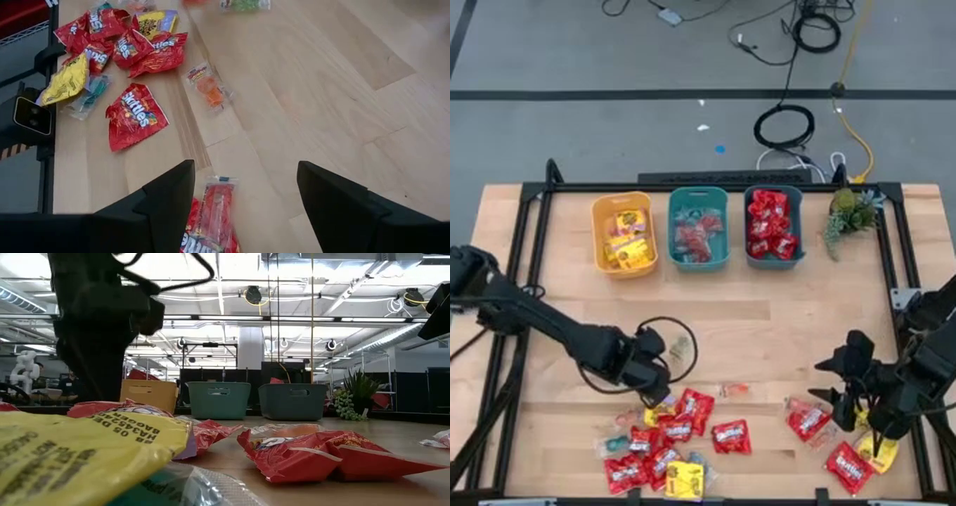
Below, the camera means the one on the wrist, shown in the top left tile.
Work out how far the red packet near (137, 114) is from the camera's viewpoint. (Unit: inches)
Its depth is about 10.7 in.
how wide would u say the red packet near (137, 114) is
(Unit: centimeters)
The red packet near (137, 114): about 6.4 cm.
